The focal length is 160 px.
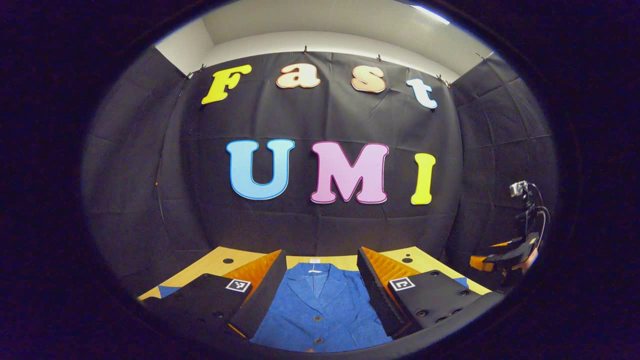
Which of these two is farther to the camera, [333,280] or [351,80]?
[351,80]

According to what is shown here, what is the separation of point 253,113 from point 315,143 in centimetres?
37.0

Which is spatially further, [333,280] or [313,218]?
[313,218]

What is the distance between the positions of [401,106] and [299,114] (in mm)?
535

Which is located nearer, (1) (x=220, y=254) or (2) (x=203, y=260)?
(2) (x=203, y=260)

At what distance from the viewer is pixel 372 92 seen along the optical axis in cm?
66.7

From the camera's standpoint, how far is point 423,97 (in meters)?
0.667

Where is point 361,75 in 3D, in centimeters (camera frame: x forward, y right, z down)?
(66.5, 22.7, -67.7)

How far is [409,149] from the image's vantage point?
69.4 cm

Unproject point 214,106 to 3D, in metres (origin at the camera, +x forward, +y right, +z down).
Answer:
(0.675, -0.617, -0.517)

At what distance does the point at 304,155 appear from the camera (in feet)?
2.312

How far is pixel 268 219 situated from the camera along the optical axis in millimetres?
751

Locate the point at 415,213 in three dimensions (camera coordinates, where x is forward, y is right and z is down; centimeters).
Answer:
(73.5, 50.8, 18.0)

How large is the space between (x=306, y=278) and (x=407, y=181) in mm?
678

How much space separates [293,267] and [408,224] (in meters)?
0.629

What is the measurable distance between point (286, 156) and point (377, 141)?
432 millimetres

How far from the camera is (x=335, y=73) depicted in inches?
25.65

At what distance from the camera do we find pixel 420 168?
70.1 centimetres

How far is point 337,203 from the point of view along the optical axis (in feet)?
2.389

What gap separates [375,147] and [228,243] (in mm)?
994

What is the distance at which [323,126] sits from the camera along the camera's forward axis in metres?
0.688
